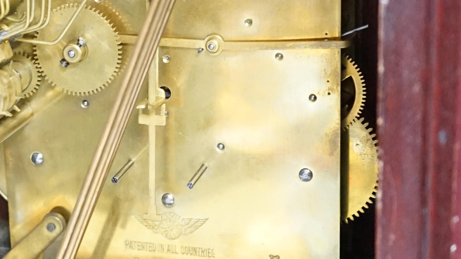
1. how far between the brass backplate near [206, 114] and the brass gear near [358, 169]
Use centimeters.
Estimated: 7 centimeters.
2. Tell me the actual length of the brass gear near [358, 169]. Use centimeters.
4 centimeters or so.
